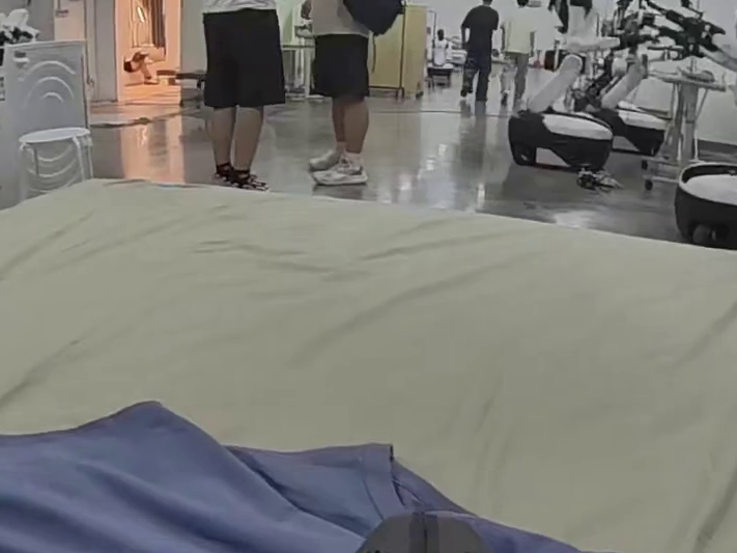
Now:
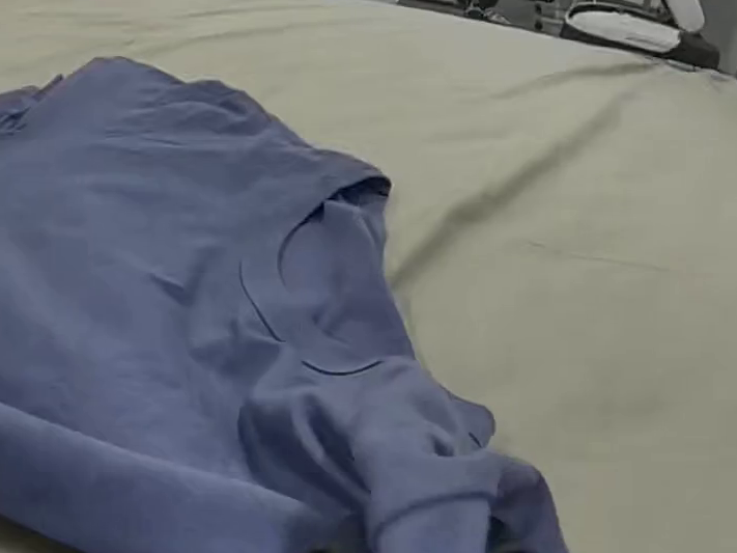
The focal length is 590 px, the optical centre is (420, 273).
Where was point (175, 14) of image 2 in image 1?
[356, 253]
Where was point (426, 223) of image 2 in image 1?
[678, 542]
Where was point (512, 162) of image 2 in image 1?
[723, 451]
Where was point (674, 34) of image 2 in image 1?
out of view
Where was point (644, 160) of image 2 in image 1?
out of view
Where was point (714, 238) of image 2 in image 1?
out of view
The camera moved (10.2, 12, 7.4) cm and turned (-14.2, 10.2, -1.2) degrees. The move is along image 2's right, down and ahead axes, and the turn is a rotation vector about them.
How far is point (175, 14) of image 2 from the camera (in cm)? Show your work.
Same point in image 1: (356, 253)
Lens distortion: too large to triangulate
Estimated depth ~ 73.2 cm
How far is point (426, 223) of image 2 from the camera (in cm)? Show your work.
Same point in image 1: (678, 542)
Lens distortion: too large to triangulate
Estimated depth ~ 34.0 cm
